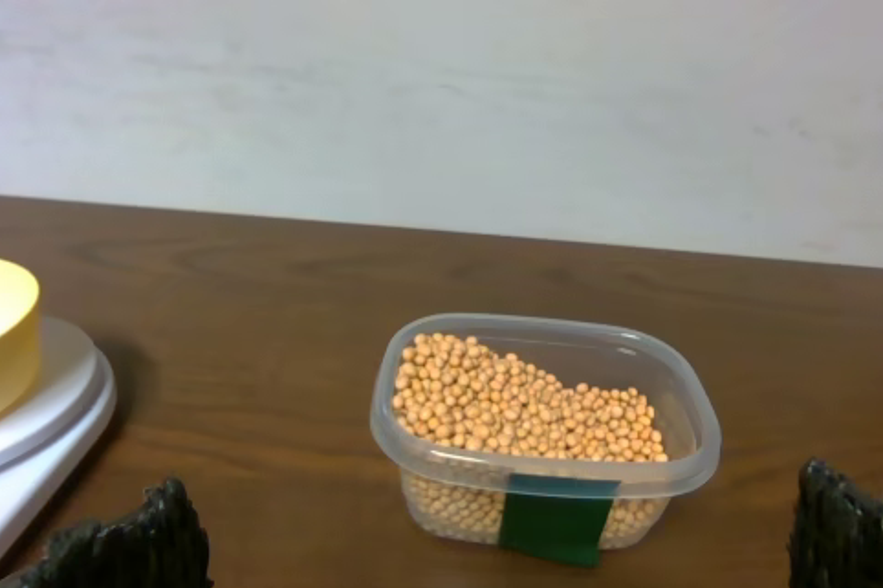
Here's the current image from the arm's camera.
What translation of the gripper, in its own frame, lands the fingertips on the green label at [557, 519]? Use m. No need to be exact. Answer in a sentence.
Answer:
Using the gripper's own axes, the move from the fingertips to the green label at [557, 519] is 0.03 meters to the right, 0.12 meters down and 0.13 meters forward.
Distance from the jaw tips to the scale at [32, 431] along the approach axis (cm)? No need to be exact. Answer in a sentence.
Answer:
The axial distance from the jaws to the scale at [32, 431] is 16 centimeters.
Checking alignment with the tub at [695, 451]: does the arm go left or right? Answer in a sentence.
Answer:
From the hand's current position, the tub at [695, 451] is to the right.
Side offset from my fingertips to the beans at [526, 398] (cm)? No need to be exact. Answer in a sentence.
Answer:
In the left-right direction, the beans at [526, 398] is displaced from the claw by 2 centimeters to the right.
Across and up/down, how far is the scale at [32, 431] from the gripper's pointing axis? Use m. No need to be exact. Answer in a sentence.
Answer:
To center the scale at [32, 431] on the tool axis, the gripper moves 0.22 meters to the left and 0.09 meters down.
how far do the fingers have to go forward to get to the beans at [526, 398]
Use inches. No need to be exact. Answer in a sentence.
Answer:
Looking down the gripper's axis, the fingertips are behind the beans at [526, 398] by 7 inches.
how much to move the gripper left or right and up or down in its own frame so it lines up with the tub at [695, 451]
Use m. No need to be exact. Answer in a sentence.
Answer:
Aligning the claw with the tub at [695, 451] in the end effector's frame takes 0.09 meters to the right and 0.09 meters down.
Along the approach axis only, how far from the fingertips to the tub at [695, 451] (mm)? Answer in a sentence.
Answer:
Along the tool axis, the tub at [695, 451] sits beyond the tool tip by 143 millimeters.
